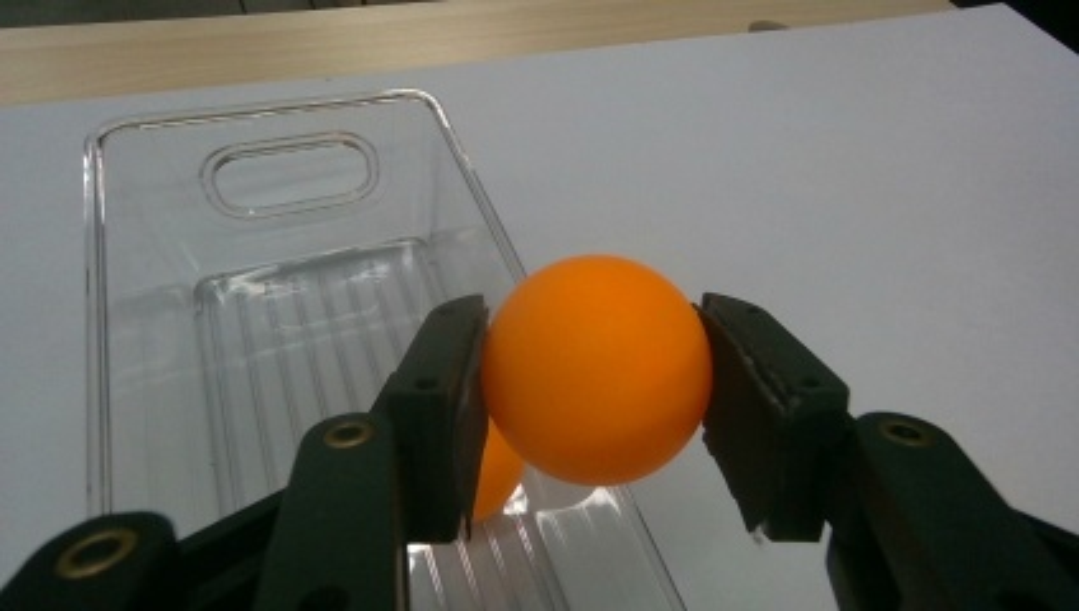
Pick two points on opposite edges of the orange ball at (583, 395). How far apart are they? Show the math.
Physical size ≈ 3.2 cm
Opposite edges: (547, 468), (647, 268)
Size in pixels = sqrt((647 - 547)^2 + (468 - 268)^2) = 224 px
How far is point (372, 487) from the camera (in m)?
0.061
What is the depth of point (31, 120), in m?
0.237
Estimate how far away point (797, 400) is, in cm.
6.7
